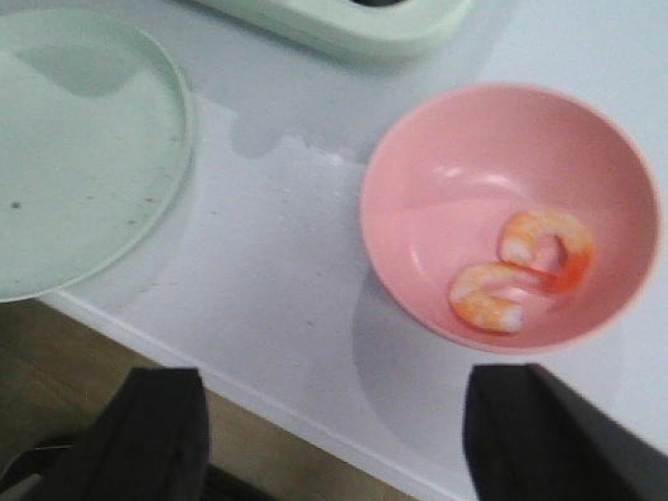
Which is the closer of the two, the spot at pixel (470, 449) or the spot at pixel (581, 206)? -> The spot at pixel (470, 449)
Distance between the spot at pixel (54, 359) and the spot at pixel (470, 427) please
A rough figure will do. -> Around 115 centimeters
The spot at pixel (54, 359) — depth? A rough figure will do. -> Around 112 centimeters
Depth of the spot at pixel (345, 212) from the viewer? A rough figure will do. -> Around 35 centimeters
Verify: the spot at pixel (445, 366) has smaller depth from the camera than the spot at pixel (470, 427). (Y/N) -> N
